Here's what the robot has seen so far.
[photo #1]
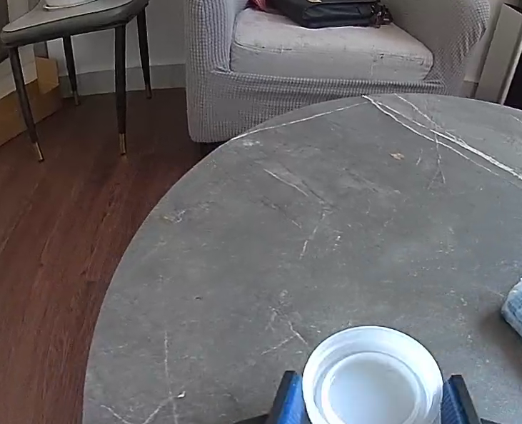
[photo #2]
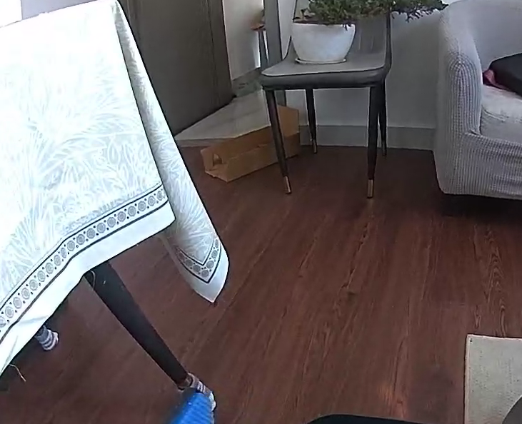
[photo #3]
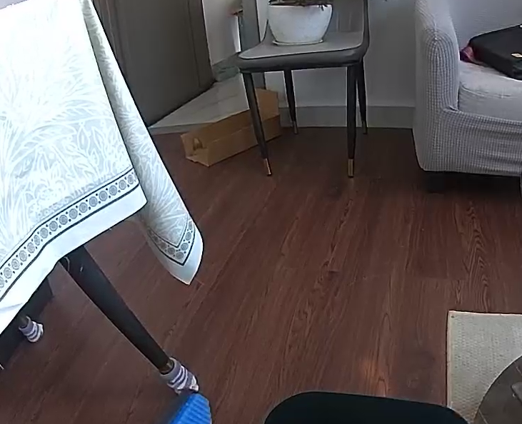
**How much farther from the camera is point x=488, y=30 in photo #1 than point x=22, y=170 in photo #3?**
99.4 centimetres.

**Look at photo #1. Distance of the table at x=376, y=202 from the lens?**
~22.3 centimetres.

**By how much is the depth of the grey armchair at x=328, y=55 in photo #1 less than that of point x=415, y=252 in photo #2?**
19.2 centimetres.

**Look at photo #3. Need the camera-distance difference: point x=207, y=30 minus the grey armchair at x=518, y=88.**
~176.4 centimetres.

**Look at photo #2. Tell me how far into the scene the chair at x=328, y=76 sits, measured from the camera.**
~131.0 centimetres.

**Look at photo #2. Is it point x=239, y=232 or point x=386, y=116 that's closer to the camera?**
Point x=239, y=232.

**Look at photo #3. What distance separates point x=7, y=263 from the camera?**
~39.8 centimetres.

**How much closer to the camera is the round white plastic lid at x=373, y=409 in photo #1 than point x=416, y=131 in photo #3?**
107.6 centimetres.

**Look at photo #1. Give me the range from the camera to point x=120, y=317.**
~16.6 centimetres.

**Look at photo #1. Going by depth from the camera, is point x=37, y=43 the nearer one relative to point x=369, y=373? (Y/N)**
N.

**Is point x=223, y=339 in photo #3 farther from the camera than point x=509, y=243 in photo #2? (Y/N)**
N.

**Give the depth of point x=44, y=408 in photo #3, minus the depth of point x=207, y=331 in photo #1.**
67.8 centimetres.

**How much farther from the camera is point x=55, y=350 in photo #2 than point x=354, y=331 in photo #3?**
17.5 centimetres.

